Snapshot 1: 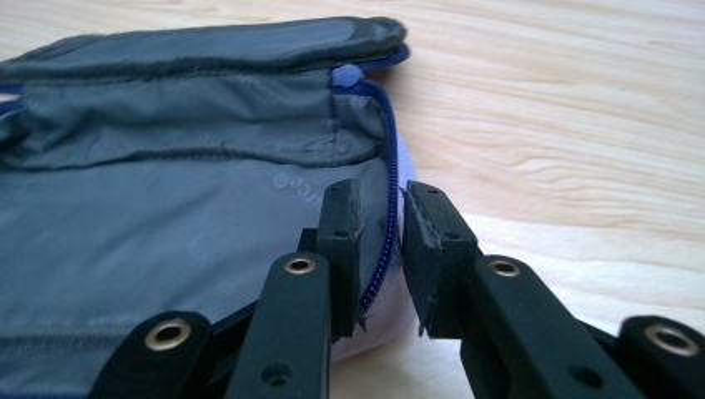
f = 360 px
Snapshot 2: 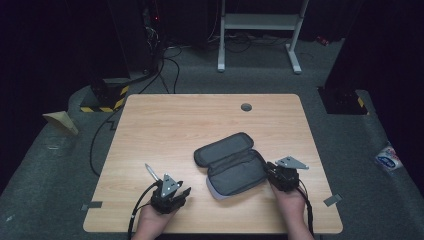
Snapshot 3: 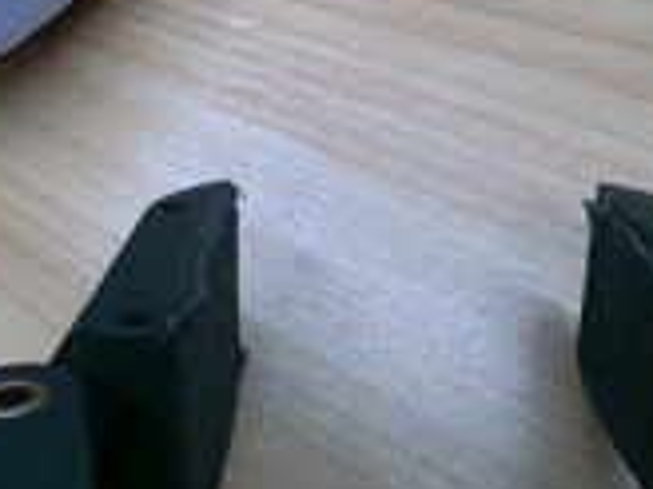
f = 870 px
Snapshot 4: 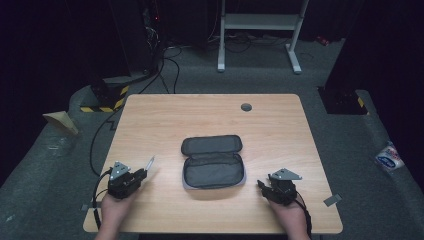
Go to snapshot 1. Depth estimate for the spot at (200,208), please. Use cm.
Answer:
Maybe 16.1 cm.
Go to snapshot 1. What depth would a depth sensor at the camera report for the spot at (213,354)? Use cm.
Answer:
Close to 6.0 cm.
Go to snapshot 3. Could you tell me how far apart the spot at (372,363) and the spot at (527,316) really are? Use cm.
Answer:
I'd say 2.1 cm.
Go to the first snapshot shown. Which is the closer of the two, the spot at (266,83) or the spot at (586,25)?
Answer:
The nearer one is the spot at (266,83).
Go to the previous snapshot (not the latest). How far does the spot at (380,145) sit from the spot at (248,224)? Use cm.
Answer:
I'd say 2.3 cm.
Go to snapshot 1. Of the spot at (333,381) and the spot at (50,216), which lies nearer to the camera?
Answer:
Should be the spot at (333,381).
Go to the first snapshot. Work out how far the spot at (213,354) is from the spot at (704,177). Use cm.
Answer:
Straight line: 21.5 cm.
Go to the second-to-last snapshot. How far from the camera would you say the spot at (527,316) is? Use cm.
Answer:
Its depth is about 11.2 cm.
